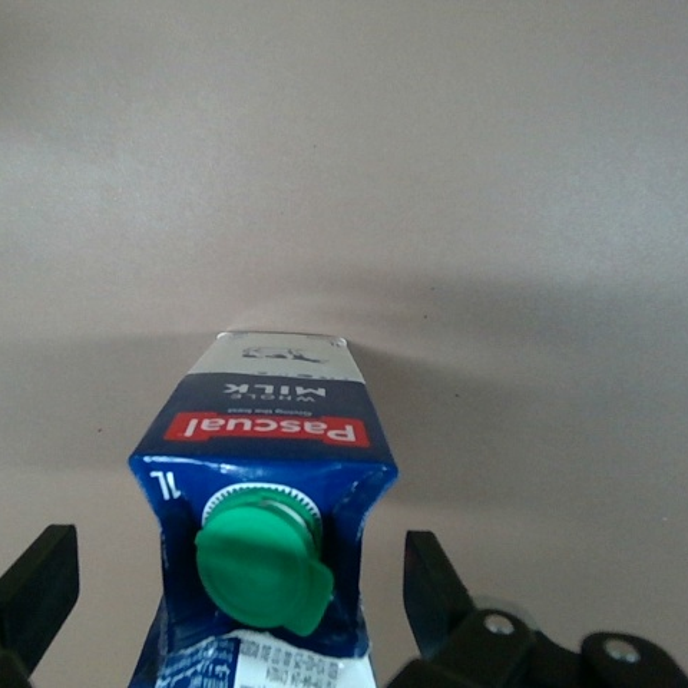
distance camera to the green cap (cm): 13
